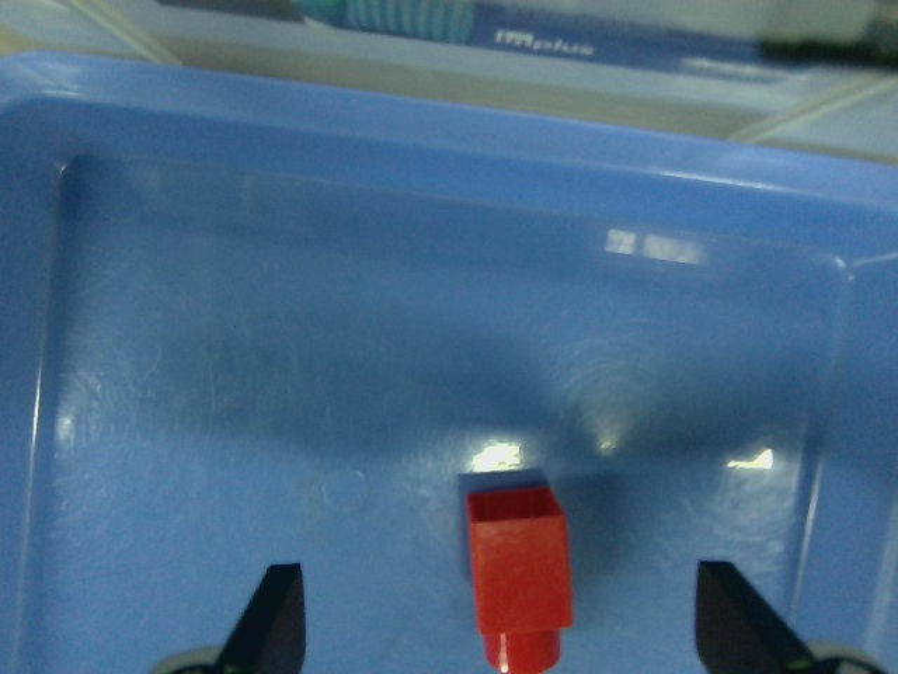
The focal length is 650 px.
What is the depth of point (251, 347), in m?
0.234
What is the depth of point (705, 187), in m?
0.189
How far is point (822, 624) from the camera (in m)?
0.234
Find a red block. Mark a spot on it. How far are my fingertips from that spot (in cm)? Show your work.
Where the fingertips would meet: at (502, 572), depth ≈ 16.0 cm
Red block: at (519, 527), depth ≈ 20.7 cm
Forward = object depth - fingertip depth = 20.7 - 16.0 = 4.7 cm
Right of the fingertips ≈ 0.9 cm
Down from the fingertips ≈ 0.3 cm
Distance = √(forward² + right² + down²) = √(4.7² + 0.9² + 0.3²) = 4.8 cm
